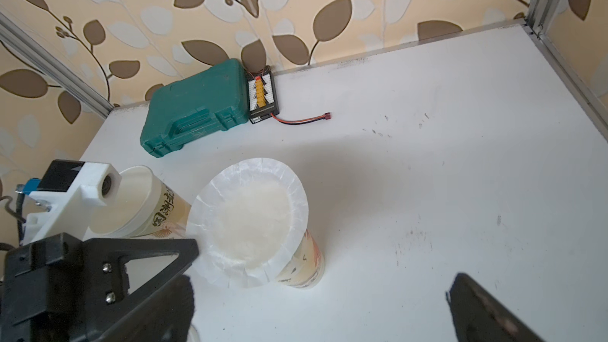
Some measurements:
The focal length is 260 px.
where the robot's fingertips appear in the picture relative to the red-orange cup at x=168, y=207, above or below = below
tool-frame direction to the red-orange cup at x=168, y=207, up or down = down
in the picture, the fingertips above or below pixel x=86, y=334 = above
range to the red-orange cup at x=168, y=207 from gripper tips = 31.8 cm
